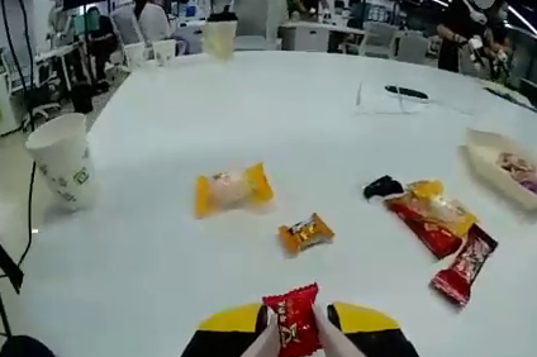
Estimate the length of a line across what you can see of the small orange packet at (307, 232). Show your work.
Physical span ≈ 4.2 cm
Endpoints: (280, 244), (327, 225)
Apparent span = √((327 − 280)² + (244 − 225)²) = 51 px
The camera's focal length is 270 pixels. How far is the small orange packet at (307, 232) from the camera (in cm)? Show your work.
Distance = focal length × physical span ÷ apparent span = 270 × 4.2 ÷ 51 = 22.2 cm
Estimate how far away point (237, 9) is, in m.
1.402
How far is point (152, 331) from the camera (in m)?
0.138
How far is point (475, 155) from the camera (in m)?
0.330
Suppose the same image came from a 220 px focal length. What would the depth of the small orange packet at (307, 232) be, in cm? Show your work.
Distance = focal length × physical span ÷ apparent span = 220 × 4.2 ÷ 51 = 18.1 cm
